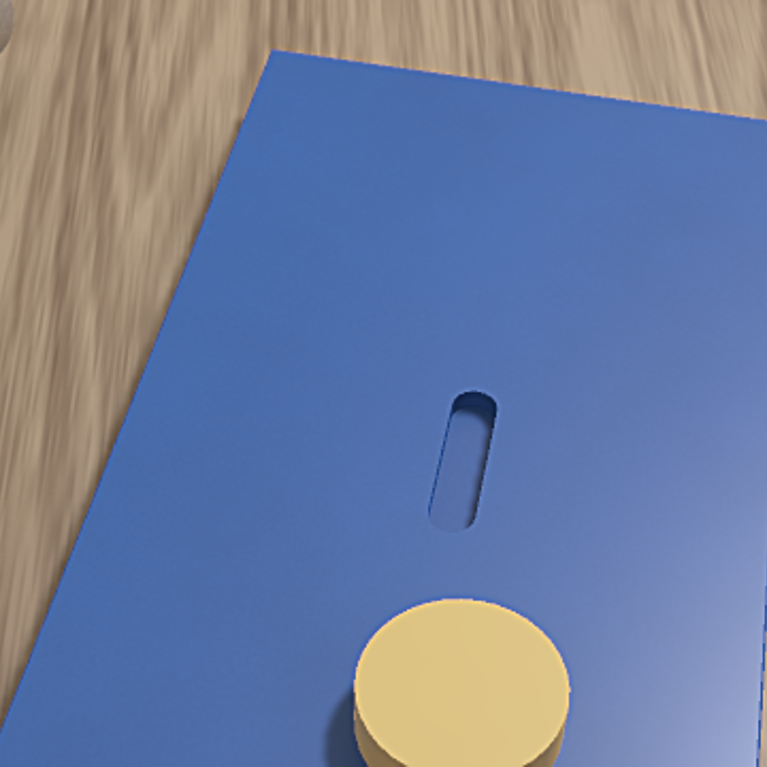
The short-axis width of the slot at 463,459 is 0.009 metres.
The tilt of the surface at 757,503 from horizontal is 0 degrees.
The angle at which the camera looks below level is 47 degrees.
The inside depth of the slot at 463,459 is 0.004 metres.
